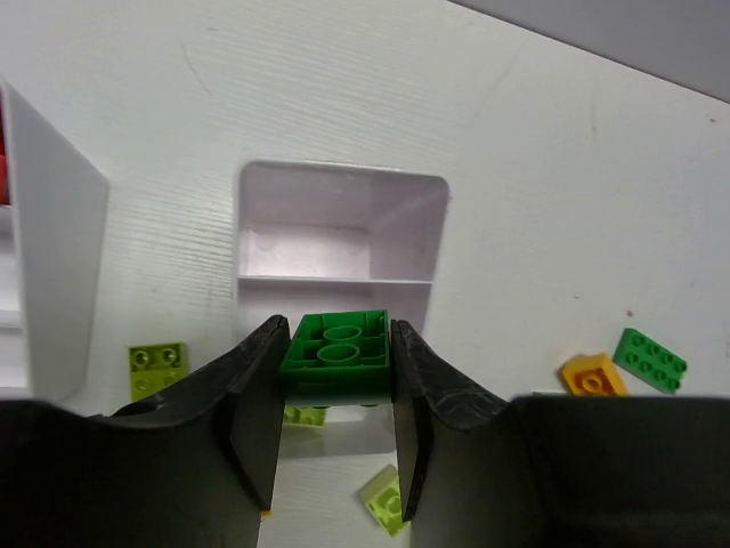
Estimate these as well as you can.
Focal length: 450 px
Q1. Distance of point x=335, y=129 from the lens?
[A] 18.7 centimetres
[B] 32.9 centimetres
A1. B

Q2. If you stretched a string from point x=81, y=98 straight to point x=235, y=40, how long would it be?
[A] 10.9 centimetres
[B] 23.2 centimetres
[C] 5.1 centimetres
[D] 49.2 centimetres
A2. A

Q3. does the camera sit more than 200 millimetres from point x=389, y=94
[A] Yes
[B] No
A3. A

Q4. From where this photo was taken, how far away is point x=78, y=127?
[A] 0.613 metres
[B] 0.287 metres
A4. B

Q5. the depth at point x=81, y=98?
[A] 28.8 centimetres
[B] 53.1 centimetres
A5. A

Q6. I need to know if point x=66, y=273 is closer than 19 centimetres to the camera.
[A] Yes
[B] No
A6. B

